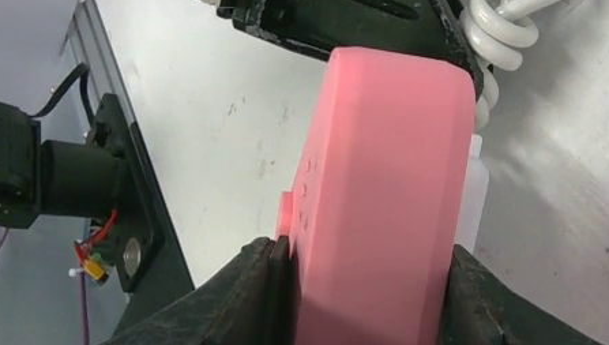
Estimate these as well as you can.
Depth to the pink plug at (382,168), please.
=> 115 millimetres
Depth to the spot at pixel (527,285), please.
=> 213 millimetres
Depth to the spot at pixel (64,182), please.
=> 496 millimetres
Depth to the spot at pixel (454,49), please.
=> 197 millimetres
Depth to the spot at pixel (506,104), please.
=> 231 millimetres
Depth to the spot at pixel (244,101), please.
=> 399 millimetres
